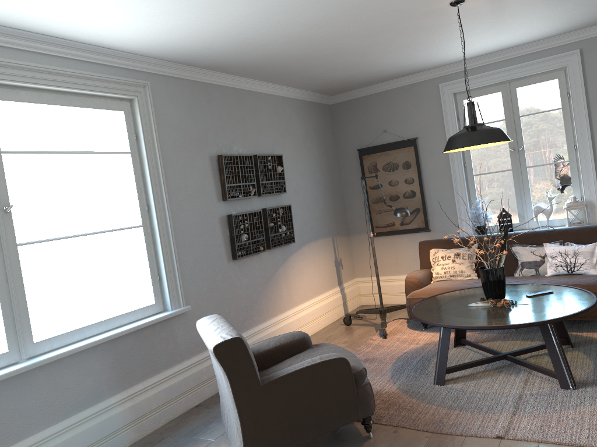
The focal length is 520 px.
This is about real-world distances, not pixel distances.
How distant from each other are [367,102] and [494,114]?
1.52m

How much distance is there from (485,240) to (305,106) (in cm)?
309

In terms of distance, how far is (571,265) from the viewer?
4624 mm

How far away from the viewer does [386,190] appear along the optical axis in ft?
21.1

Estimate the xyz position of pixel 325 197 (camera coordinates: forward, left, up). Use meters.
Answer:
(6.35, -0.33, 0.28)

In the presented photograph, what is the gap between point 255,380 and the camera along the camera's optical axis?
2.81 meters

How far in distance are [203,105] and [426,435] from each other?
320cm

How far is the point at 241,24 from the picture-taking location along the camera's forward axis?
3592mm

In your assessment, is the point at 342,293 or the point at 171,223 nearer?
the point at 171,223

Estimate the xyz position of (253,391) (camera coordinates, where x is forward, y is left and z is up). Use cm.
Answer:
(280, 24, -93)

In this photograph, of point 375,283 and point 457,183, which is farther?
point 375,283

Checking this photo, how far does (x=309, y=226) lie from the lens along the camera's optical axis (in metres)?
5.94

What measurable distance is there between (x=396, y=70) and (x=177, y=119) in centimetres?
266

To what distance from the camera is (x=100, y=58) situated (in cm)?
366

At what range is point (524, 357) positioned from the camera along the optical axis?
3996mm

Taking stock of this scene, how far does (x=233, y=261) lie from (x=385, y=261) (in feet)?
8.28

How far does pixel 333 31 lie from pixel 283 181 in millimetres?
1832

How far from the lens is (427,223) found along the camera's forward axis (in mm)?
6206

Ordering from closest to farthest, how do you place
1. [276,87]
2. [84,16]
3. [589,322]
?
[84,16] → [589,322] → [276,87]

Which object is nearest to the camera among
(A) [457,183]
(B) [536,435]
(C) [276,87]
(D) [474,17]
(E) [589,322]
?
(B) [536,435]

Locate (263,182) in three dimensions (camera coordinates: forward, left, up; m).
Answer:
(5.15, 0.35, 0.38)

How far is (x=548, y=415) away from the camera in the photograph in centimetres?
301
